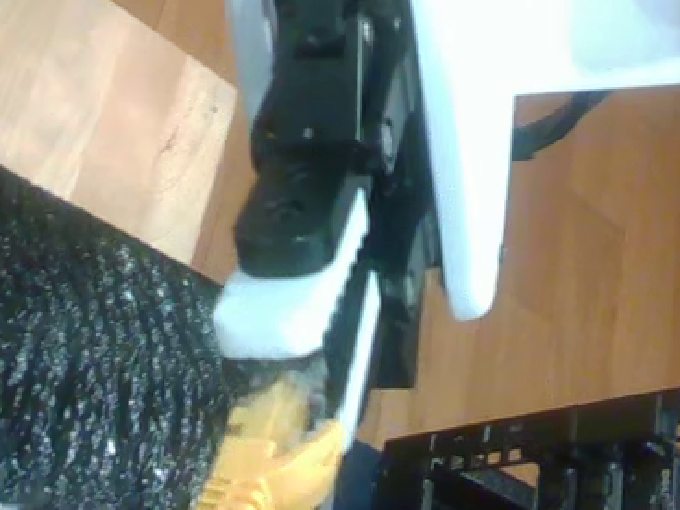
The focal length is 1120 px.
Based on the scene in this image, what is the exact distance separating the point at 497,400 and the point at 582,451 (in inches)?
55.51

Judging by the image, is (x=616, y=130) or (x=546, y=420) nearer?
(x=546, y=420)

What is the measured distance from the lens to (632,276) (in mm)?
2360

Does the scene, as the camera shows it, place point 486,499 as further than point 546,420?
Yes

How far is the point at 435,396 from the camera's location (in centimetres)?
188.0

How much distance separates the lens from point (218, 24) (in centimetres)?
180.7

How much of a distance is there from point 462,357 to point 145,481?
144.1 cm

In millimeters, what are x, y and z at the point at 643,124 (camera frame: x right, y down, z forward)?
(684, -293, 2531)

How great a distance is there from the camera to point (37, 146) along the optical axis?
2.123 ft

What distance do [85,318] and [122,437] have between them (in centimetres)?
5.9

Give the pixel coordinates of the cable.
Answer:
(241,509)

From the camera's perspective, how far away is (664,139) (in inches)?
101.26

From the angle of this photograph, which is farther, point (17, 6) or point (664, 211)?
point (664, 211)

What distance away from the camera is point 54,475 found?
51.3 cm

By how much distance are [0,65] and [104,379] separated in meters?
0.217

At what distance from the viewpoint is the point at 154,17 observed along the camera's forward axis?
171.9 centimetres

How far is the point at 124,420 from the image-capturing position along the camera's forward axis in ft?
1.776

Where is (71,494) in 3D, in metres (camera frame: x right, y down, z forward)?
(-0.122, 0.109, 0.517)
